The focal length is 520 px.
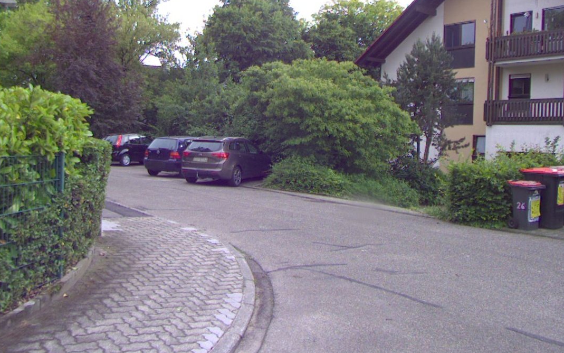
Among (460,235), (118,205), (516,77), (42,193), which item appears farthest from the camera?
(516,77)

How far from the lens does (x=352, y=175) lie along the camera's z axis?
57.3 feet

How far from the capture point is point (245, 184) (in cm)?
1569

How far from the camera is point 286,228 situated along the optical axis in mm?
8530

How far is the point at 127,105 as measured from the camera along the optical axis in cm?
2700

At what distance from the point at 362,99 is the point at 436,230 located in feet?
28.4

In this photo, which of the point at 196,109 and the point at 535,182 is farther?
the point at 196,109

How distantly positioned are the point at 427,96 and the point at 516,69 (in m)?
7.18

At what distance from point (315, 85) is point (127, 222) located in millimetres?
10014

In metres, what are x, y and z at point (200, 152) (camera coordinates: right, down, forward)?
(-2.47, -0.69, 15.61)

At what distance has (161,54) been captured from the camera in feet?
111

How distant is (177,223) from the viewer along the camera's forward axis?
8.01m

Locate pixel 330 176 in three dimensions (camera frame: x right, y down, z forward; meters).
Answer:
(1.45, 0.00, 16.51)

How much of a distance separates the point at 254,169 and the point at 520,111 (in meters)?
13.3

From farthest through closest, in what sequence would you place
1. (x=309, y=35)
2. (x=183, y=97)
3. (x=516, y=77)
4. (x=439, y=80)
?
(x=309, y=35) > (x=516, y=77) > (x=183, y=97) > (x=439, y=80)

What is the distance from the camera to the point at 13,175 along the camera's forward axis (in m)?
3.83

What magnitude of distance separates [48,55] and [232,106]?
11563 millimetres

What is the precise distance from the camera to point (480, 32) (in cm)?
2640

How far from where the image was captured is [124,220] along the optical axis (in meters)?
7.57

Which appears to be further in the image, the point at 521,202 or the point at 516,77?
the point at 516,77

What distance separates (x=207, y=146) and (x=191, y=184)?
5.84 ft

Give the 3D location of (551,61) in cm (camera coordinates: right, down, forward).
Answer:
(1188, -496, 2420)

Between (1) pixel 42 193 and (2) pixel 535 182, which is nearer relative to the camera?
(1) pixel 42 193
